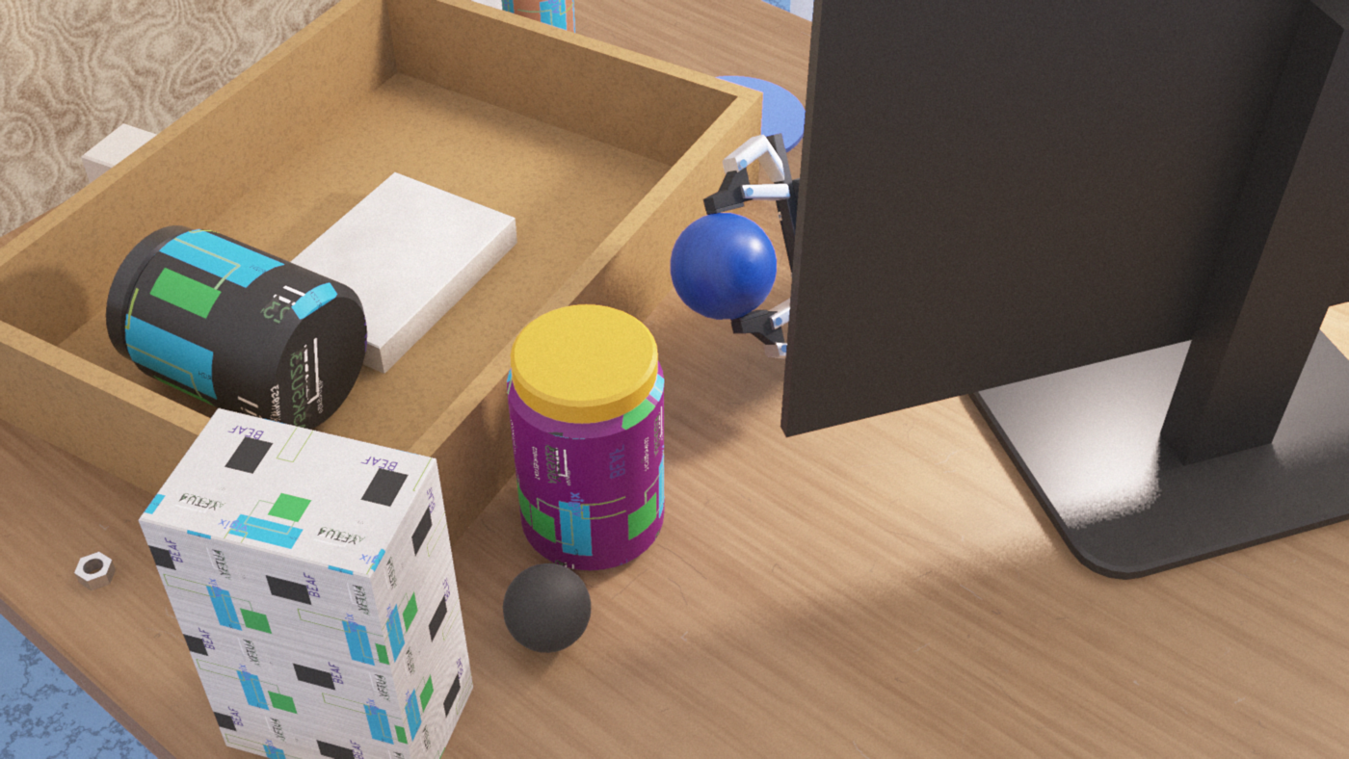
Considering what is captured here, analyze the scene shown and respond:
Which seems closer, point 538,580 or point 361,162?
point 538,580

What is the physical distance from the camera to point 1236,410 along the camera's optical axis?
784mm

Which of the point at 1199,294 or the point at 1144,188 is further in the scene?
the point at 1199,294

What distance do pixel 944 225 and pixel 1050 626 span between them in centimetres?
21.9

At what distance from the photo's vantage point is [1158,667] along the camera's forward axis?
72.5 centimetres

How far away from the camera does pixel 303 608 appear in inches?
23.07

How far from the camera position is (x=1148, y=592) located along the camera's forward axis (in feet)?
2.483

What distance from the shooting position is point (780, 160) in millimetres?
799

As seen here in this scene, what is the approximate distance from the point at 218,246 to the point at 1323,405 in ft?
2.031

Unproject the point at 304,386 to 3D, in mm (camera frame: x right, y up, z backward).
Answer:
(-198, -4, -797)

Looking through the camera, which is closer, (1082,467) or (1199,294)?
(1199,294)

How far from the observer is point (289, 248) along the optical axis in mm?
942

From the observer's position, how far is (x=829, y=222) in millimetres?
634

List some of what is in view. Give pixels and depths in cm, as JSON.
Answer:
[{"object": "box", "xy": [313, 591], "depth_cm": 57.5}, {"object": "nut", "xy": [93, 564], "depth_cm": 76.2}]

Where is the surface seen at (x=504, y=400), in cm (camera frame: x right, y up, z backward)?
(-8.8, -1.1, -77.0)

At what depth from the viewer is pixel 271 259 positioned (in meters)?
0.806

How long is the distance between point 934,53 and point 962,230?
3.95 inches

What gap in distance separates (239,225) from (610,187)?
0.241 m
